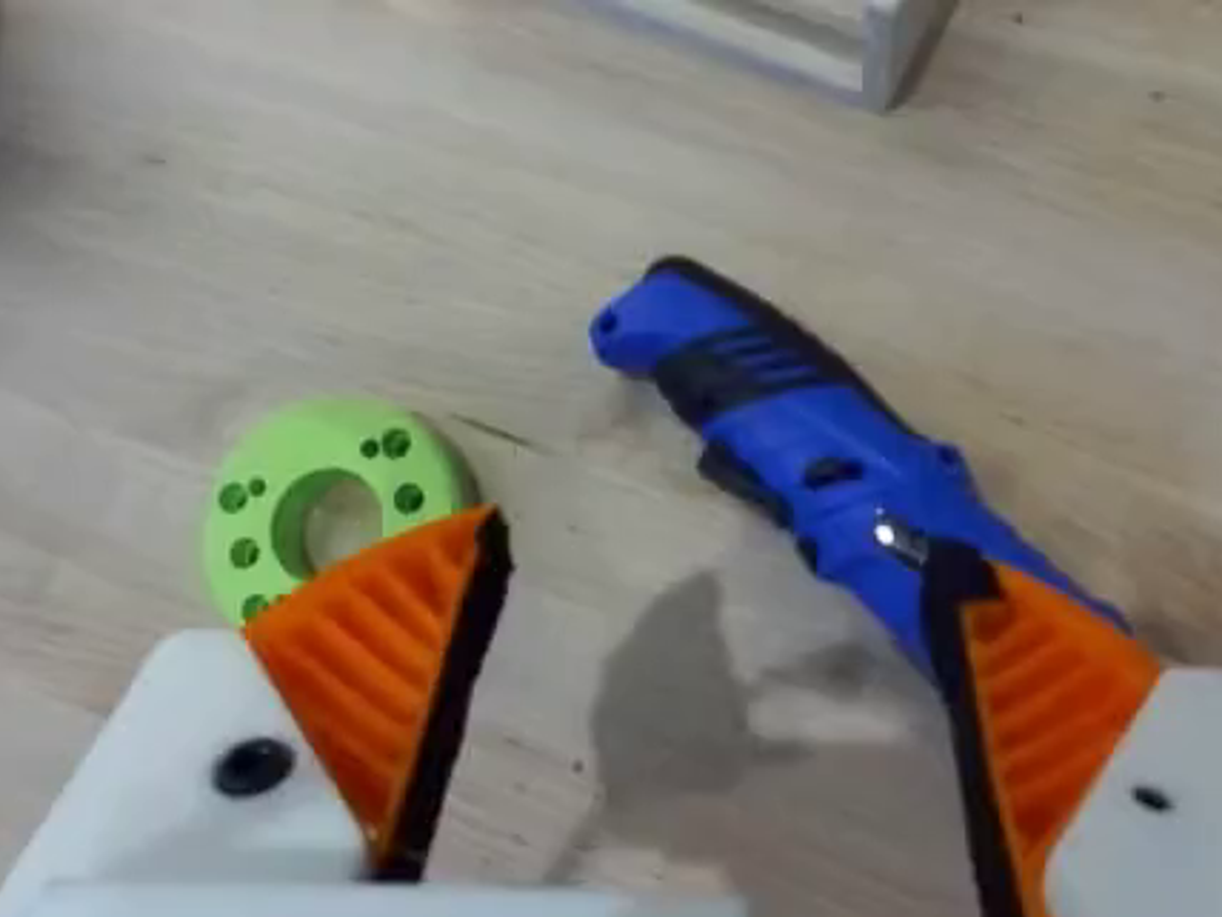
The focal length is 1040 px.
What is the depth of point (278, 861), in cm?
13.2
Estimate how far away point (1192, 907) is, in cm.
13.4
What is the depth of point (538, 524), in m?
0.348
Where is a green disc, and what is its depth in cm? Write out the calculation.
Location: (332, 444)
Endpoints: (204, 545), (430, 429)
Apparent size = √((430 - 204)² + (545 - 429)²) = 254 px
Physical size ≈ 8.3 cm
Distance from the camera = focal length × physical size / apparent size = 1040 × 8.3 / 254 = 34.0 cm
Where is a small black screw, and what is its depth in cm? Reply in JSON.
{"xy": [258, 761], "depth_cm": 14.9}
